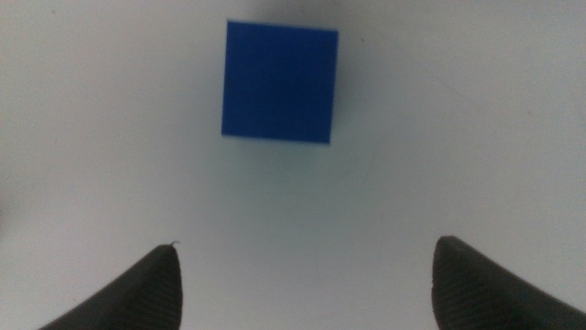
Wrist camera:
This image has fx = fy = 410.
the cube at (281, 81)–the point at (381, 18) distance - 3 inches
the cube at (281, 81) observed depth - 7 inches
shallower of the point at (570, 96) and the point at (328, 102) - the point at (328, 102)
